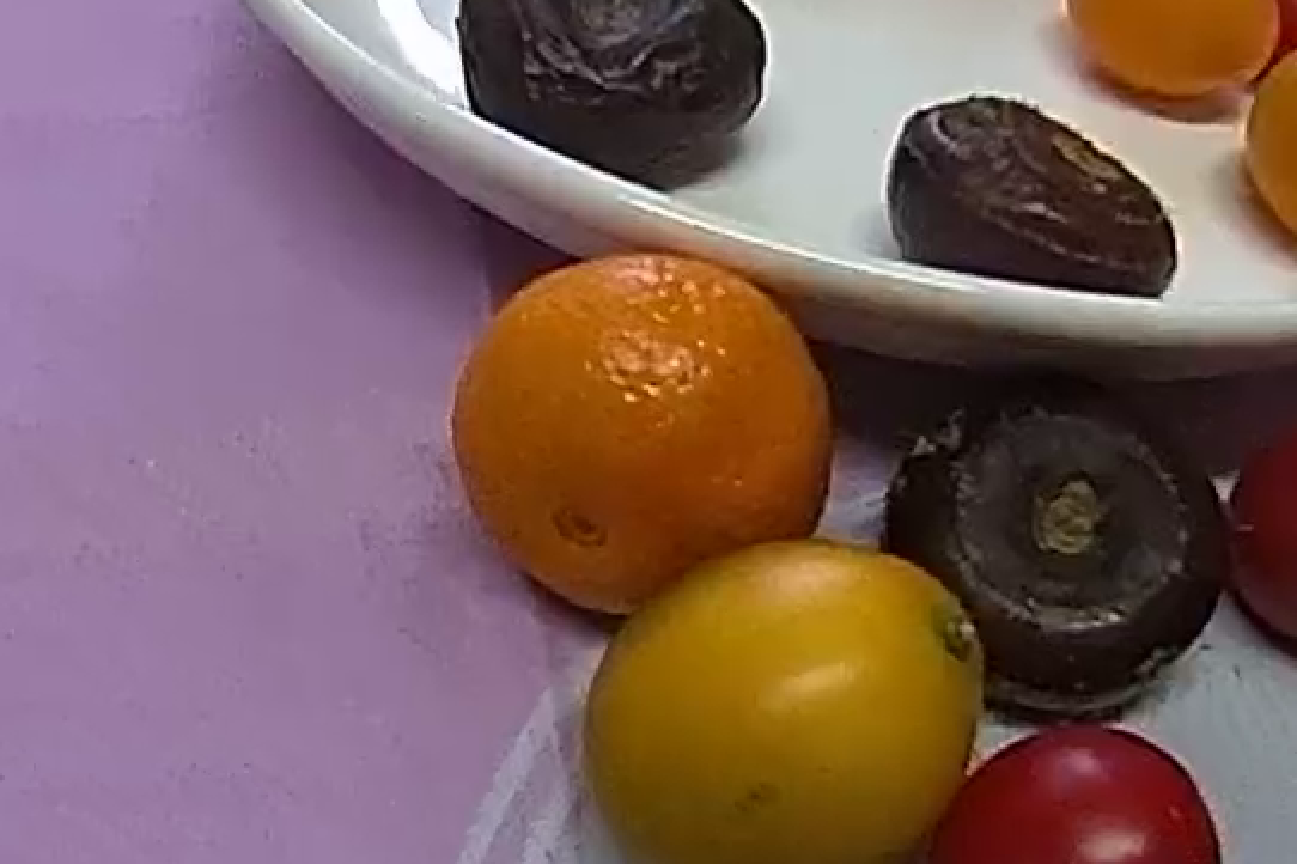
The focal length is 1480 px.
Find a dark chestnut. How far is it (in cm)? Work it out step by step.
Pixel: (625, 61)
Edge pixels: (459, 6), (757, 106)
Span in the image = sqrt((757 - 459)^2 + (106 - 6)^2) = 314 px
Real span: about 4.6 cm
Depth = focal length * real span / span in the image = 1480 * 4.6 / 314 = 21.7 cm
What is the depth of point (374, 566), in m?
0.18
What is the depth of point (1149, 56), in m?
0.24
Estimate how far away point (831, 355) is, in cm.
20.6
